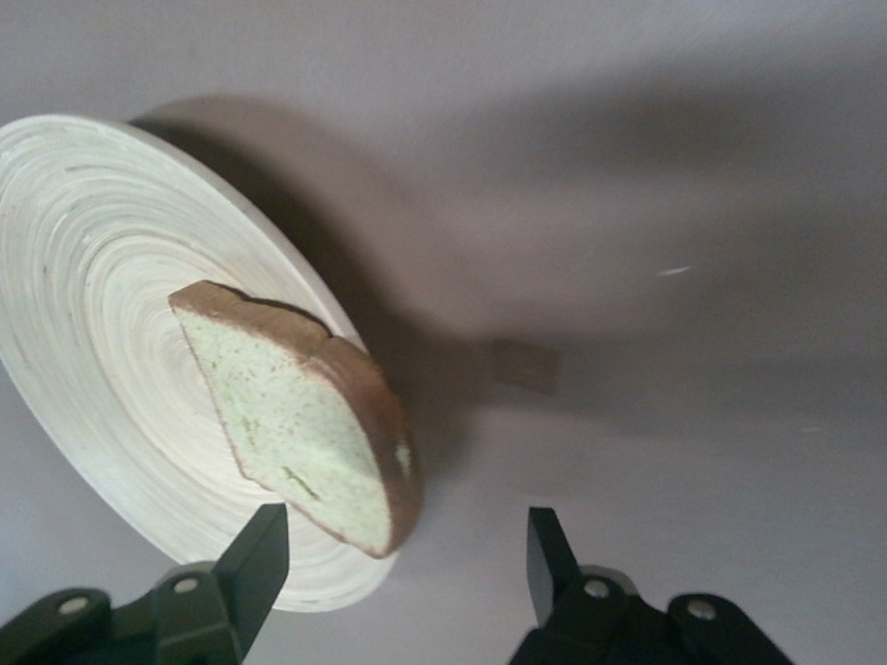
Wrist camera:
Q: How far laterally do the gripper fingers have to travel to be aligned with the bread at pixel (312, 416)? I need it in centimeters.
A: left 4 cm
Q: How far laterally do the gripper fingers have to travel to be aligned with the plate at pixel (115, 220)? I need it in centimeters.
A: left 15 cm
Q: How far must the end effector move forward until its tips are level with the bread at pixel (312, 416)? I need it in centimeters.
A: around 5 cm
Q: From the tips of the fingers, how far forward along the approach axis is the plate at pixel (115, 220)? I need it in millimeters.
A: around 116 mm
